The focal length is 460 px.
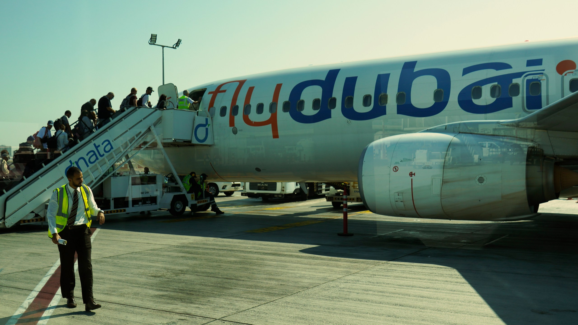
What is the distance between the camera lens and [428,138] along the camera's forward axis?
10172mm

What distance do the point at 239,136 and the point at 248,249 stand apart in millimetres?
6366

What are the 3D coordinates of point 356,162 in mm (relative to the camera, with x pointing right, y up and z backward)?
(2008, -3, -13703)

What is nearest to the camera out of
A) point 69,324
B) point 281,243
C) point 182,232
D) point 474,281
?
point 69,324

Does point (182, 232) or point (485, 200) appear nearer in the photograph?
point (485, 200)

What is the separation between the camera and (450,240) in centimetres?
1145

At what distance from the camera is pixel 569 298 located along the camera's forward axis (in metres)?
6.21

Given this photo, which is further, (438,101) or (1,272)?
(438,101)

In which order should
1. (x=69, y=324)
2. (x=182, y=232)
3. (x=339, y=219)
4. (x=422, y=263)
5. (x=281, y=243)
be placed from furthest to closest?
(x=339, y=219), (x=182, y=232), (x=281, y=243), (x=422, y=263), (x=69, y=324)

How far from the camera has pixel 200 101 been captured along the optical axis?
17.5 m

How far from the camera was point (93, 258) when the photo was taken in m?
9.51

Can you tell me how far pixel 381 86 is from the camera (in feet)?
43.0

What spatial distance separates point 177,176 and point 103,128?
3.36 metres

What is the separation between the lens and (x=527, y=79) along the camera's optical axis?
11.3 metres

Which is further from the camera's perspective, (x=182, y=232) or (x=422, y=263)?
(x=182, y=232)

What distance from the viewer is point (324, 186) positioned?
97.9 feet

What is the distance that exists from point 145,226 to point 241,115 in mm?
4911

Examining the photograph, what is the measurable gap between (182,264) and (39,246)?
477 cm

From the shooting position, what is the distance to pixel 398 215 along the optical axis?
34.6 ft

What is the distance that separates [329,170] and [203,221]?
510 centimetres

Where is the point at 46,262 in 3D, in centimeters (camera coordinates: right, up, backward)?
(-488, -202, -930)

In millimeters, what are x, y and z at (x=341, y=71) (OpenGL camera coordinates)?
(1601, 2777, -14133)

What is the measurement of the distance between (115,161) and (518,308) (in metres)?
13.7
